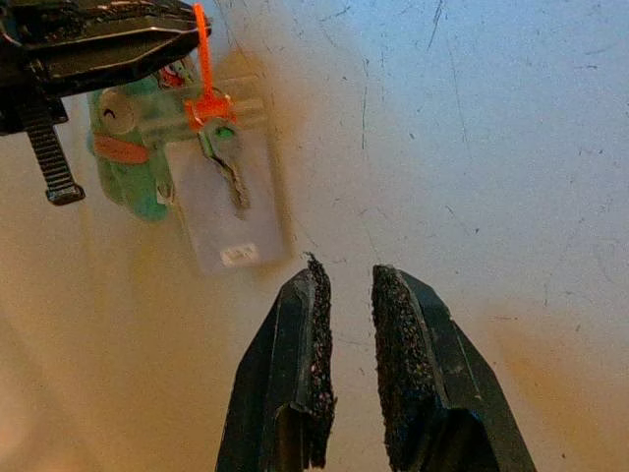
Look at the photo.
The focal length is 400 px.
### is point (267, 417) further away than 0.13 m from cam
no

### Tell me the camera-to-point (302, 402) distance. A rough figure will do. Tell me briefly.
It's roughly 0.07 m from the lens.

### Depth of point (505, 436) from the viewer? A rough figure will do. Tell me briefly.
The depth is 0.06 m.

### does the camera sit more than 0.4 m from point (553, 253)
no

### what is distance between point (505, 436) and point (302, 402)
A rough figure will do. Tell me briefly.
Straight line: 0.03 m.

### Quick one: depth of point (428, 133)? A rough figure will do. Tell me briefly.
About 0.19 m.

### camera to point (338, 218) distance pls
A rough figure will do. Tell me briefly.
Looks like 0.23 m.

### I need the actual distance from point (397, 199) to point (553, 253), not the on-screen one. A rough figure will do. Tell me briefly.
That's roughly 0.08 m.

